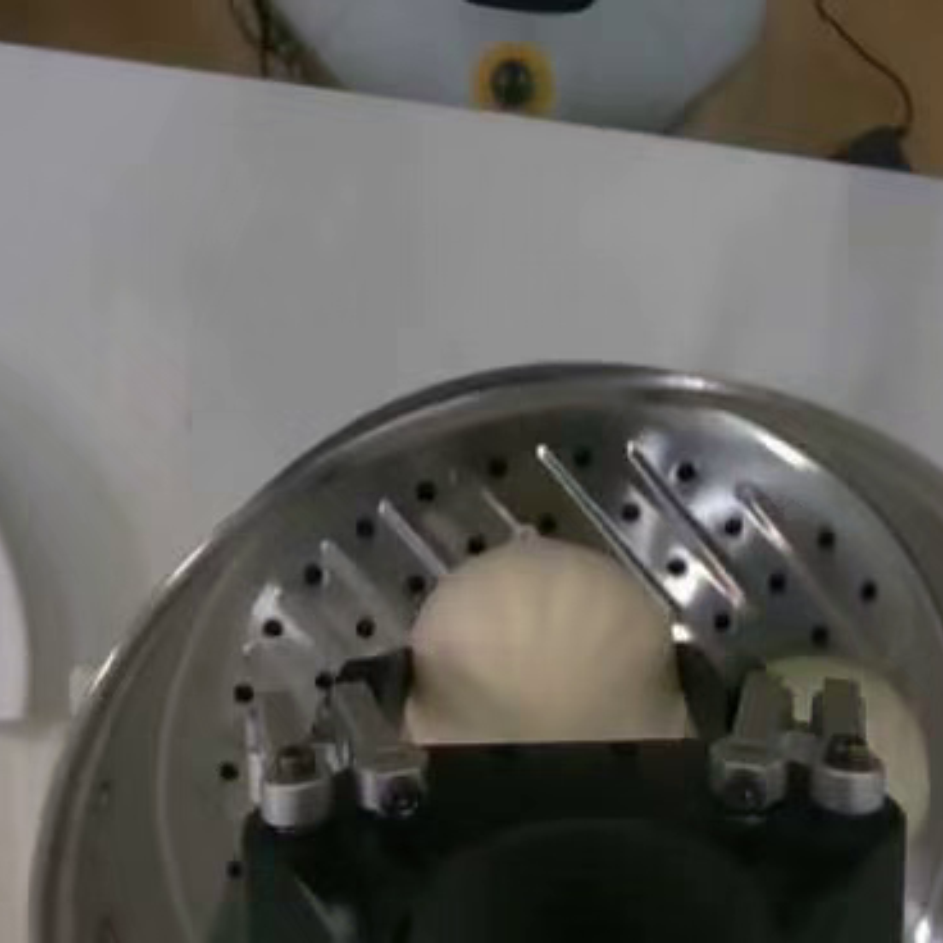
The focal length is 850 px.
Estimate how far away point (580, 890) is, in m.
0.119
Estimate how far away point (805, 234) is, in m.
0.415
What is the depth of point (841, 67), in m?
1.114
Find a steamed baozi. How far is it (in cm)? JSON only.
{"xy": [531, 647], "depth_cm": 22.6}
